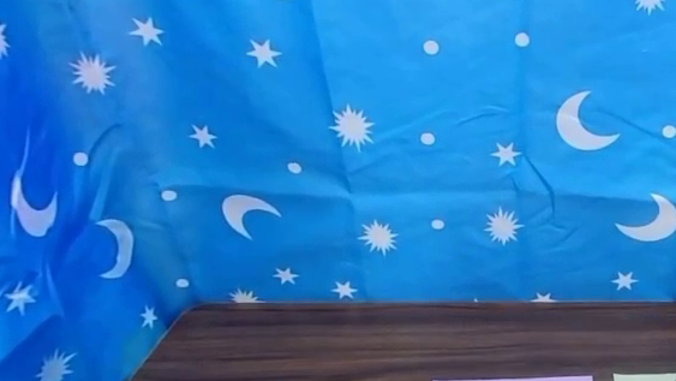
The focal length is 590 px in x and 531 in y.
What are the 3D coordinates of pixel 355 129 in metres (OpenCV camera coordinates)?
(0.020, -0.070, 0.648)

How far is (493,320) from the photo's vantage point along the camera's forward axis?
0.701 meters

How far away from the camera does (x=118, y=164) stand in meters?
0.737

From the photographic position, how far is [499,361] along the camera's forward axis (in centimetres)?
62.9

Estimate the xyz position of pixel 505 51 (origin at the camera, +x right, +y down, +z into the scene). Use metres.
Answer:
(0.160, -0.153, 0.569)

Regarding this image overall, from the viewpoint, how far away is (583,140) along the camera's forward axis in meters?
0.584

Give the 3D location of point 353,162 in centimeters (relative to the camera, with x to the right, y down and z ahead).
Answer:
(1.8, -3.3, 67.0)

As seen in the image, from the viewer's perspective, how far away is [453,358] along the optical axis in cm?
65.2

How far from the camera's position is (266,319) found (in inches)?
31.92

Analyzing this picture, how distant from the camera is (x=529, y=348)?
0.635 m

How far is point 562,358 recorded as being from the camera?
1.991ft

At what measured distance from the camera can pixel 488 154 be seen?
0.625 m
